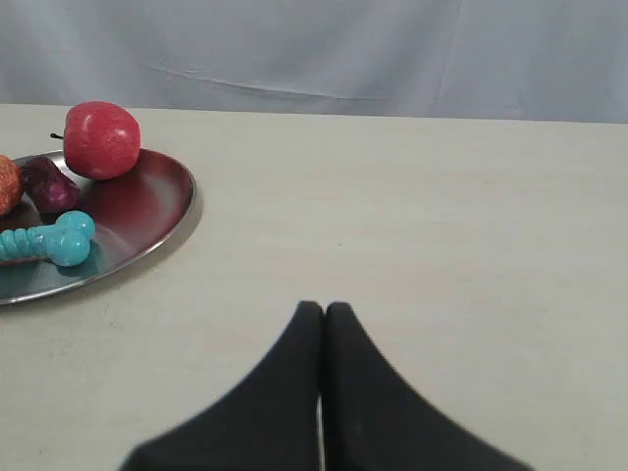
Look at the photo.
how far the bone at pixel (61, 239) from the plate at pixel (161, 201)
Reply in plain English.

Around 4.2 inches.

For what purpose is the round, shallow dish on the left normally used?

It is normally used for holding or serving food.

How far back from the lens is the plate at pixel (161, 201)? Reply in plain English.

Around 19.3 inches.

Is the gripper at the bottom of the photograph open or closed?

The gripper is closed.

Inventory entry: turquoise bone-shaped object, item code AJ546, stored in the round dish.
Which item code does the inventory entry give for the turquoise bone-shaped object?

The item code given is AJ546.

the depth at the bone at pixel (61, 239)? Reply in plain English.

Around 15.9 inches.

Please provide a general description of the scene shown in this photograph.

The photograph shows a pale tabletop with a light grey fabric or sheet behind it. At the left edge is a round, shallow dish holding a red apple, a turquoise bone-shaped object, a dark purplish item and a partly visible reddish-orange item. The dark fingers of a gripper extend into view from the bottom, and the rest of the tabletop is clear.

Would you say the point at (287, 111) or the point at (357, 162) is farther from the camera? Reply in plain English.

Looks like the point at (287, 111).

